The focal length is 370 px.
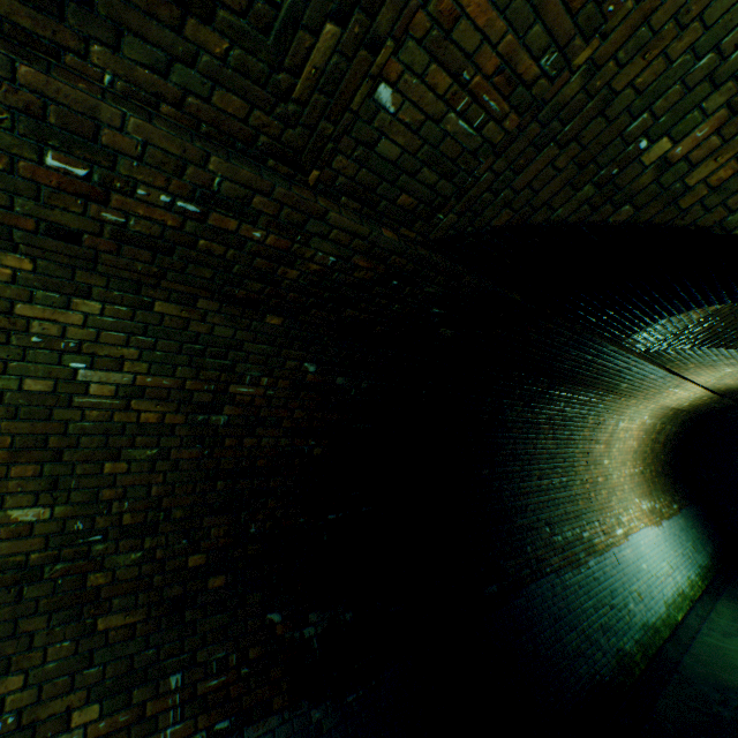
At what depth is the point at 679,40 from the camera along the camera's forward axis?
5.84 feet

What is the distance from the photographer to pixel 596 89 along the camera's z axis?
1.92 m

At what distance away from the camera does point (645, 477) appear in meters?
10.5

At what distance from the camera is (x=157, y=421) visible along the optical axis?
2670mm

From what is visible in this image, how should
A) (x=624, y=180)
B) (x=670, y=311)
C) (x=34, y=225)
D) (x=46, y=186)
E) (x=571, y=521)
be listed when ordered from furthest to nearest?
(x=571, y=521) → (x=670, y=311) → (x=624, y=180) → (x=34, y=225) → (x=46, y=186)

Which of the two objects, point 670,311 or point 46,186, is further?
point 670,311

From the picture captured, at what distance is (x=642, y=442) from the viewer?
10.3 metres

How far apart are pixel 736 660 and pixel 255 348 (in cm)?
958

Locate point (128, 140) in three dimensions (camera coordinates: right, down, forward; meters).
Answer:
(-0.97, -0.93, 1.50)

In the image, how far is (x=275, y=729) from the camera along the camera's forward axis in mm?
2771

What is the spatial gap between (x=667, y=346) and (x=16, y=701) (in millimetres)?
7752

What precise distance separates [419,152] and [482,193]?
1.76 feet

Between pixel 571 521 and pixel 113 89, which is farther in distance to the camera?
pixel 571 521

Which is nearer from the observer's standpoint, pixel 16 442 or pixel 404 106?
pixel 404 106

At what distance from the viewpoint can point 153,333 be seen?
2.41 m

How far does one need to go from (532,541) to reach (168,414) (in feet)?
18.7

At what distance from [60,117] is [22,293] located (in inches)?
41.4

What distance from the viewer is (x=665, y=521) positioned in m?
10.0

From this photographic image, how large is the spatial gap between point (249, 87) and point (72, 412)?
2175mm

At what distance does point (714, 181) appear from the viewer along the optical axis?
2135 millimetres

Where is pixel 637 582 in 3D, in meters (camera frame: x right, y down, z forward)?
(5.30, 4.23, 7.29)

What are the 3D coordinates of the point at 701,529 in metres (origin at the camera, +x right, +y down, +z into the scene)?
(10.42, 5.04, 11.55)

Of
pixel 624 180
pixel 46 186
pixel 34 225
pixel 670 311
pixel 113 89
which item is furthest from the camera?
pixel 670 311
